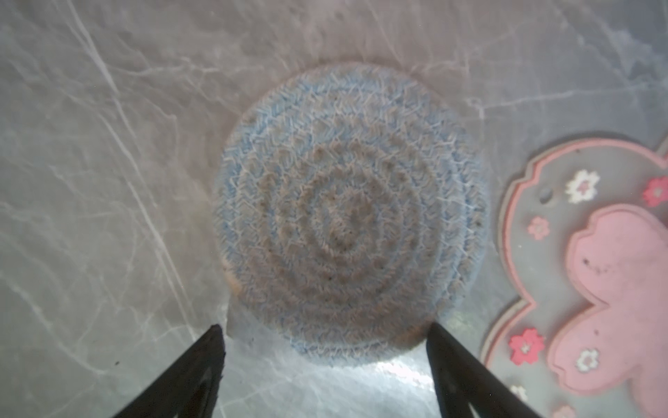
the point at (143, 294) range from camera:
10.0cm
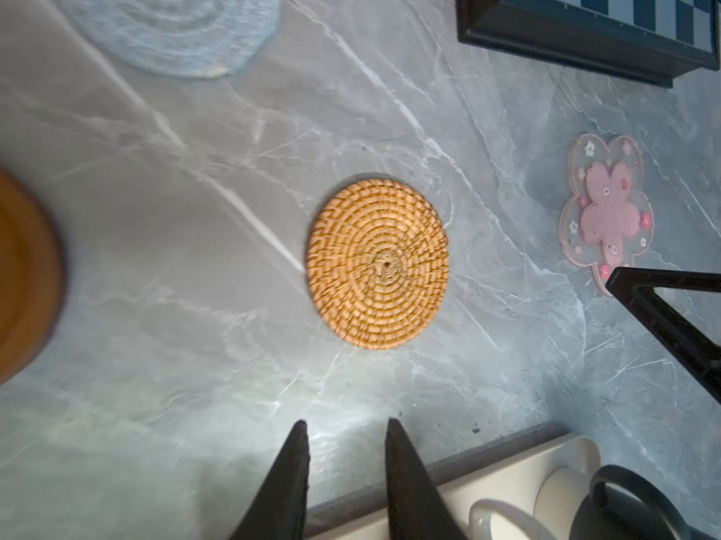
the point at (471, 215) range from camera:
24.3cm
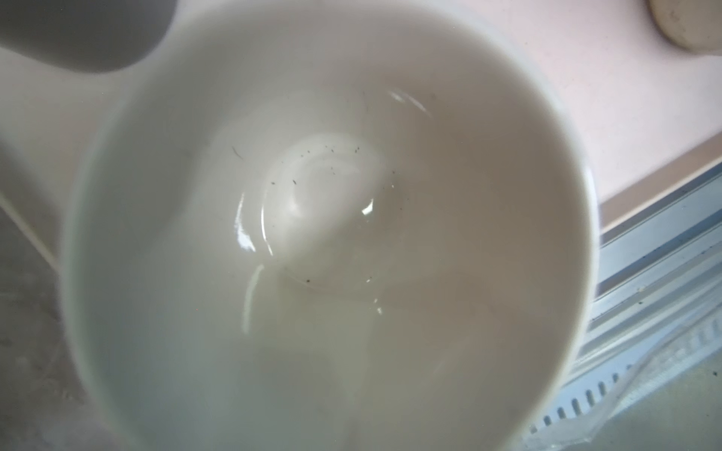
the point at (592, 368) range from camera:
16.3cm
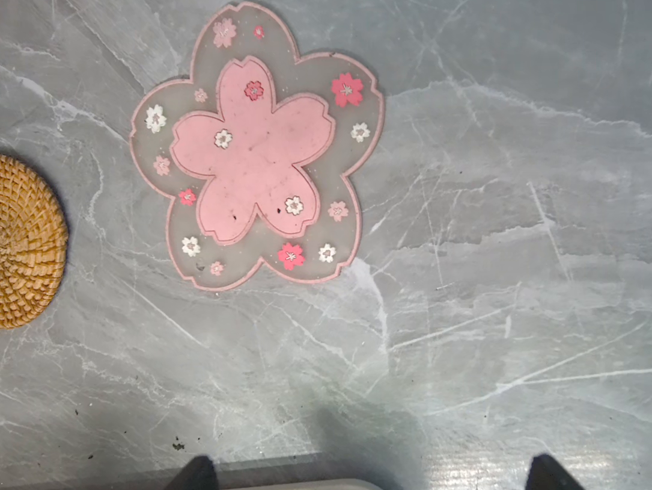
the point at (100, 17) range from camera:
26.7cm
